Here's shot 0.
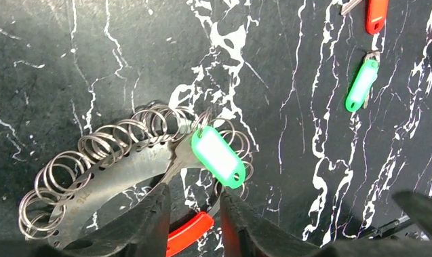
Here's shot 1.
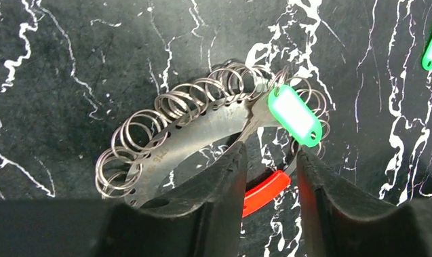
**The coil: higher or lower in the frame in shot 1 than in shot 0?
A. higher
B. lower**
A.

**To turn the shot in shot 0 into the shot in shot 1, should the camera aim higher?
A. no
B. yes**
A.

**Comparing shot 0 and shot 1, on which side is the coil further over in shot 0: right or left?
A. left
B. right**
A.

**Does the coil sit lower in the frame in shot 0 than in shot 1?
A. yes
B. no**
A.

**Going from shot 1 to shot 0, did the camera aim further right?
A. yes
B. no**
A.

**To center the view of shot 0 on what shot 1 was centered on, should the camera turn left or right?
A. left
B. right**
A.

